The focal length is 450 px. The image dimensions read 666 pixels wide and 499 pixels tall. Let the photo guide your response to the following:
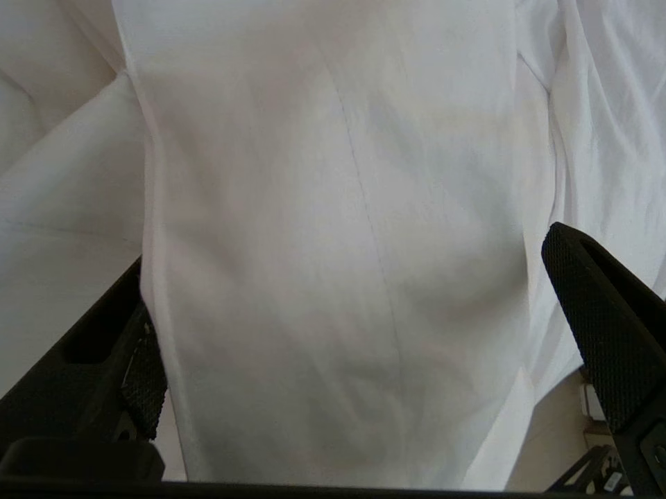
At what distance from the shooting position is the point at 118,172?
193 millimetres

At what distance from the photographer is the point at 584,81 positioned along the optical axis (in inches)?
12.99

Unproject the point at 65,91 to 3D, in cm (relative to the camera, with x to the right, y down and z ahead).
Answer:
(-10.3, -6.1, 17.3)

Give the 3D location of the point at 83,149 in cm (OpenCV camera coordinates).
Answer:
(-9.9, -4.0, 17.9)

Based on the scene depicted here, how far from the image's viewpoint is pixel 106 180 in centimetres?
19.2

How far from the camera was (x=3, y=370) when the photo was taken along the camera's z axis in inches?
8.18

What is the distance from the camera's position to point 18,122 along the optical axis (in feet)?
0.567

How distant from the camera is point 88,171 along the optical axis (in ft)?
0.612

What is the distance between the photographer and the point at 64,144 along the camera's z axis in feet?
0.582

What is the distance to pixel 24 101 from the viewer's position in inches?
6.72

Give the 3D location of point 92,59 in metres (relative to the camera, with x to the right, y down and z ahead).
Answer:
(-0.093, -0.074, 0.175)

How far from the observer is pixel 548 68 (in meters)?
0.320
